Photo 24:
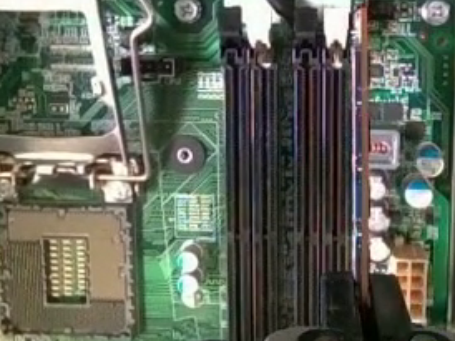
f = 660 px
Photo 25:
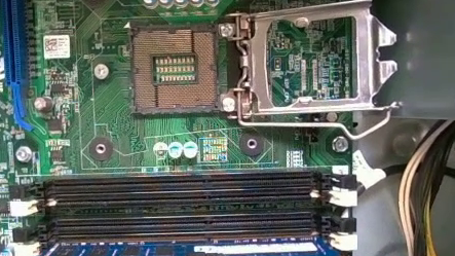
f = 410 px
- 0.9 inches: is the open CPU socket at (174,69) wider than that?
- Yes.
